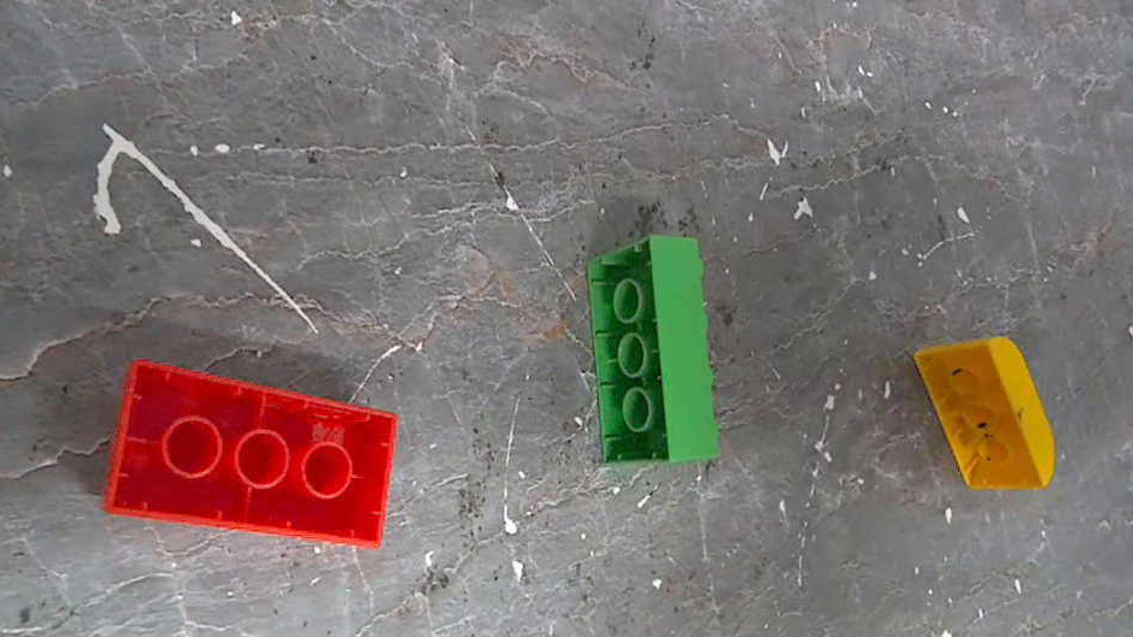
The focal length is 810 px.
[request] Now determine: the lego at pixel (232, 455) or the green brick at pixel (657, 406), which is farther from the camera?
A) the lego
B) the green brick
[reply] B
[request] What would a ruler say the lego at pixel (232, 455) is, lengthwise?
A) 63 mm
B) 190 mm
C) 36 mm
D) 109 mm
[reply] A
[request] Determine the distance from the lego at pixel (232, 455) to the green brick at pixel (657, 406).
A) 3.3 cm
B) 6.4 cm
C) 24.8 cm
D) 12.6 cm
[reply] D
